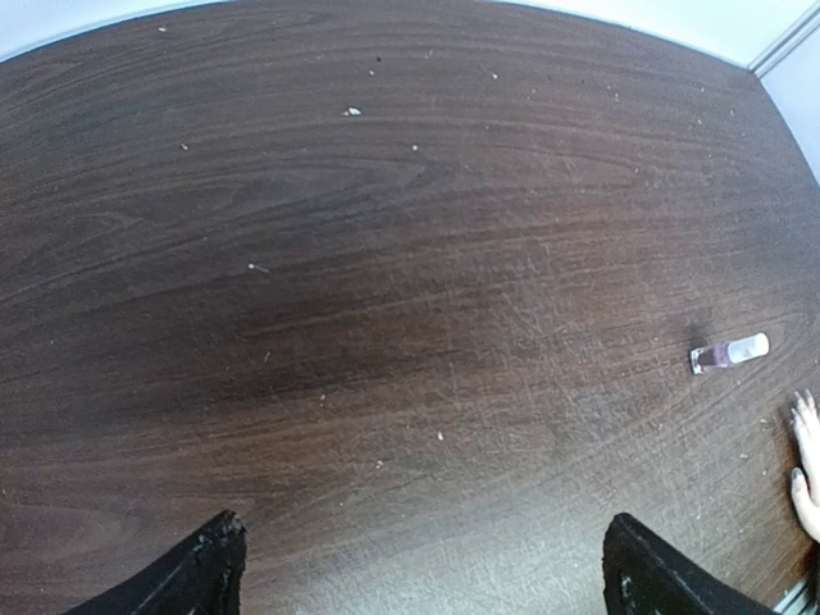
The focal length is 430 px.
Estimate how much forward motion is left before the fingertips draw level with the white cap.
A. 27 centimetres B. 10 centimetres C. 16 centimetres
C
what's the side-to-side gap from the fingers to the white cap
A. right 24 centimetres B. left 24 centimetres
A
